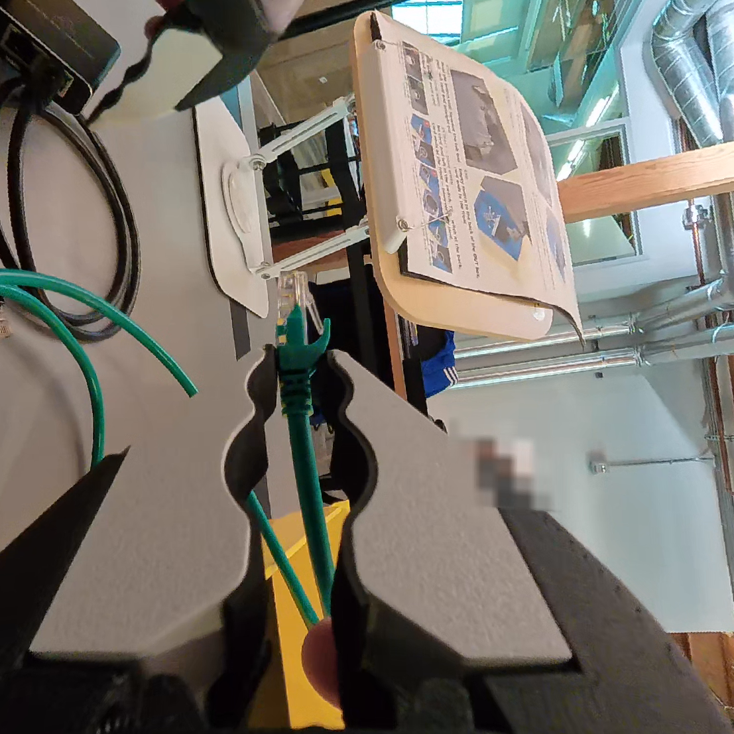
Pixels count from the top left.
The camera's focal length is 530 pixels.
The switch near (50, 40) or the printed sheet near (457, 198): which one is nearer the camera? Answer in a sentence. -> In the depth comparison of the switch near (50, 40) and the printed sheet near (457, 198), the closer one is the switch.
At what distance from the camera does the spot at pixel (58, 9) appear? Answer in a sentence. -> The spot at pixel (58, 9) appears at a camera distance of 0.264 m.
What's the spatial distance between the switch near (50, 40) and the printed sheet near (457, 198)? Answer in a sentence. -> The distance from the switch near (50, 40) to the printed sheet near (457, 198) is 0.399 m.
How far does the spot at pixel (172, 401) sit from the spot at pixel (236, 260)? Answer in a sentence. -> Measured point to point, the spot at pixel (236, 260) and the spot at pixel (172, 401) are 0.225 m apart.
